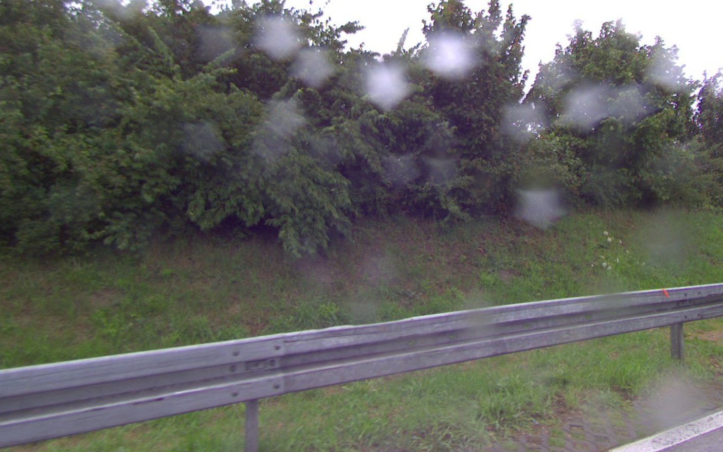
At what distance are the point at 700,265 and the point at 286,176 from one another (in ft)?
28.2

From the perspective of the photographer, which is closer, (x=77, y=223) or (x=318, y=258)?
(x=77, y=223)

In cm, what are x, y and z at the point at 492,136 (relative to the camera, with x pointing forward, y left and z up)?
(840, -222, 146)

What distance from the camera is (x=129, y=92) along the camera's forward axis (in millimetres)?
5524

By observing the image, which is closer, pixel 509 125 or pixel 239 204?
pixel 239 204

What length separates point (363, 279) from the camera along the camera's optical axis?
6.99 m

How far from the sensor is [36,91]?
5.93 metres

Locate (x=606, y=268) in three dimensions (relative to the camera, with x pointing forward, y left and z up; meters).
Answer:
(8.75, -4.34, -0.73)

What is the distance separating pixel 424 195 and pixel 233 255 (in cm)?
347

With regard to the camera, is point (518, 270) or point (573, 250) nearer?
point (518, 270)

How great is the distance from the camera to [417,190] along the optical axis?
8245mm

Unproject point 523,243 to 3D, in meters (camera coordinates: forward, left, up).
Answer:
(8.74, -2.86, -0.30)

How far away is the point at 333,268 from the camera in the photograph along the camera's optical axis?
22.8 feet

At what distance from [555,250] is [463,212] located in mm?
1750

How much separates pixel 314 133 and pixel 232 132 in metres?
1.08

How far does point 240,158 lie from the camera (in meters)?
6.78

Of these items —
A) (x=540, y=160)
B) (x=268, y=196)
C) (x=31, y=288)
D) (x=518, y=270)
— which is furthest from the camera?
(x=540, y=160)

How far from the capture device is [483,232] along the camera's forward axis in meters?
8.75

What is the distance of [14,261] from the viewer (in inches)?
225

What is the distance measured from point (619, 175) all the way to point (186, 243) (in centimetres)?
903

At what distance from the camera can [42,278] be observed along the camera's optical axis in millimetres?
5640

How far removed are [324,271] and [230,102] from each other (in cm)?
242

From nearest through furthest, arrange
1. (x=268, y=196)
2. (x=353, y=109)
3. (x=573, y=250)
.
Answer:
(x=268, y=196), (x=353, y=109), (x=573, y=250)
